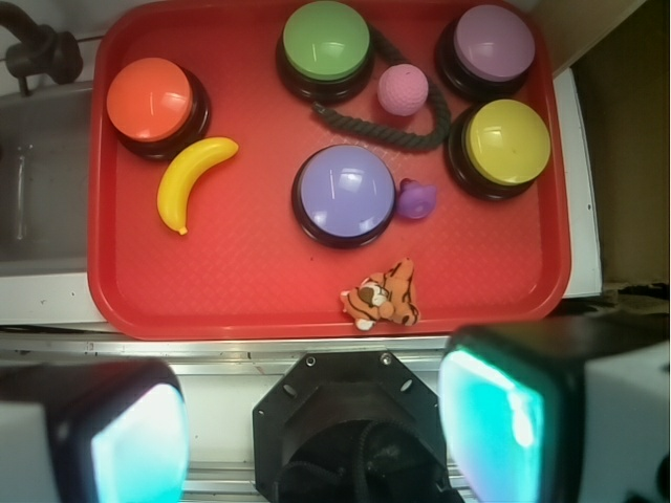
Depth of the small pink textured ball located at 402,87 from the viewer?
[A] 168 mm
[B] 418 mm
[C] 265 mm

C

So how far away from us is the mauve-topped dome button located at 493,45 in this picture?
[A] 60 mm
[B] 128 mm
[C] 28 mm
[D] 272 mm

D

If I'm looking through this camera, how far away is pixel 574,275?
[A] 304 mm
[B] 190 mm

A

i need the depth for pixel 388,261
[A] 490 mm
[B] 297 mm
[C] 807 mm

B

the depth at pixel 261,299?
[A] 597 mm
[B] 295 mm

B

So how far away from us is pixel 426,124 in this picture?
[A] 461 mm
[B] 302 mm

B

